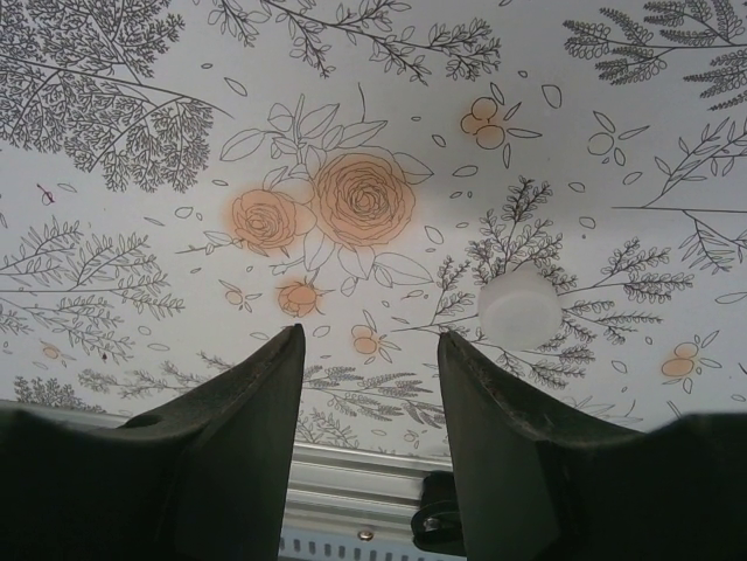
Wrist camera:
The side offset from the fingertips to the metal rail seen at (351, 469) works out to 0.012 meters left.
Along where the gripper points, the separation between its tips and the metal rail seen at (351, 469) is 0.006 meters.
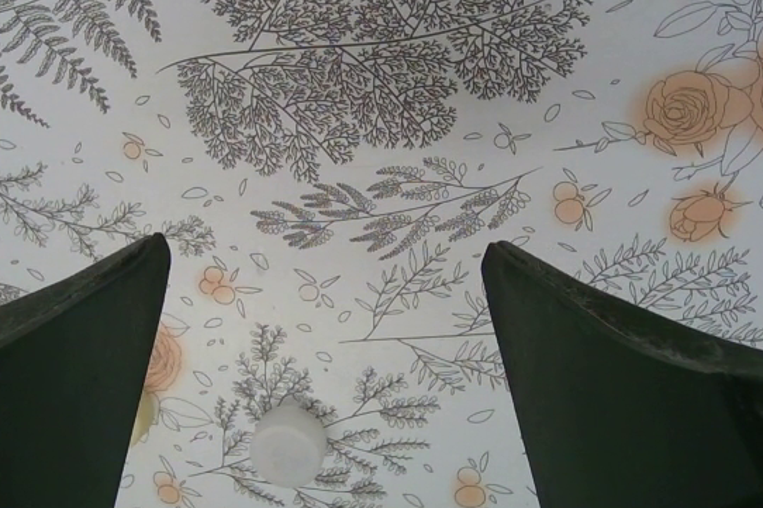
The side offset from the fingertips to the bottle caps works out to 0.016 meters left.
